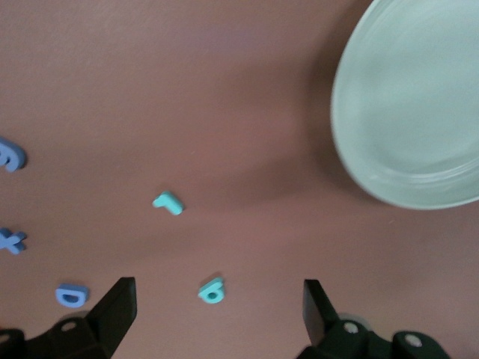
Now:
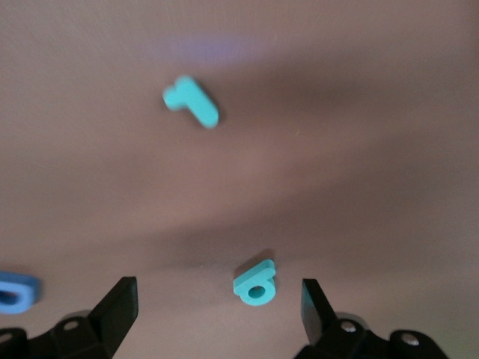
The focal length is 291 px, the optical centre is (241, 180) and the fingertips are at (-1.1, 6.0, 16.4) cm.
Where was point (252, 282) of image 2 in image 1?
[209, 290]
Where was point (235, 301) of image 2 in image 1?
[200, 301]
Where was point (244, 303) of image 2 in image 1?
[205, 302]
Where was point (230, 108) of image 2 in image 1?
[189, 203]
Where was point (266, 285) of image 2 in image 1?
[218, 292]
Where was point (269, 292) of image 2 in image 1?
[219, 295]
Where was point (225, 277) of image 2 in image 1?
[194, 287]
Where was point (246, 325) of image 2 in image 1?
[208, 315]
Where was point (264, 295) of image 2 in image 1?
[216, 298]
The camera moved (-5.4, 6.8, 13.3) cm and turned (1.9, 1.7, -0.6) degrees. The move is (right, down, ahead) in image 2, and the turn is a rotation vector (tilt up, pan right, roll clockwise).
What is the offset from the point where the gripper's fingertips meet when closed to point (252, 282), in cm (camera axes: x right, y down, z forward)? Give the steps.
In image 1: (209, 290)
Lens distortion: small
Without the rotation = (209, 290) rotated by (-1.9, -1.7, 0.6) degrees = (199, 301)
Parallax in x = 199 - 252 = -53 px
Pixels from centre = 199 - 241 = -42 px
Depth = (focal length × move right - pixels from centre × move ahead) / parallax = (291 × (-5.4) - (-42) × 13.3) / (-53) = (-1571.4 - (-558.6)) / (-53) = -1012.8 / (-53) = 19.1 cm
Right of the camera = (x - centre x) × depth / focal length = (252 - 241) × 19.1 / 291 = 0.7 cm
Down from the camera = (y - centre y) × depth / focal length = (282 - 180) × 19.1 / 291 = 6.7 cm
Offset = (right, down, depth) - fingertips = (0.7, 6.7, 19.1) - (-1.1, 6.0, 16.4) = (1.8, 0.7, 2.7) cm
Between the fingers? no
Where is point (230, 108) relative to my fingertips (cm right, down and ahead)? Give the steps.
In image 1: (189, 203)
Lens distortion: small
Without the rotation = (189, 203) rotated by (-1.9, -1.7, 0.6) degrees = (180, 212)
Parallax in y = 212 - 108 = 104 px
Pixels from centre = 212 - 180 = 32 px
Depth = (focal length × move down - pixels from centre × move ahead) / parallax = (291 × 6.8 - 32 × 13.3) / 104 = (1978.8 - 425.6) / 104 = 1553.2 / 104 = 14.9 cm
Right of the camera = (x - centre x) × depth / focal length = (230 - 241) × 14.9 / 291 = -0.6 cm
Down from the camera = (y - centre y) × depth / focal length = (108 - 180) × 14.9 / 291 = -3.7 cm
Offset = (right, down, depth) - fingertips = (-0.6, -3.7, 14.9) - (-1.1, 6.0, 16.4) = (0.5, -9.7, -1.5) cm
Between the fingers? no
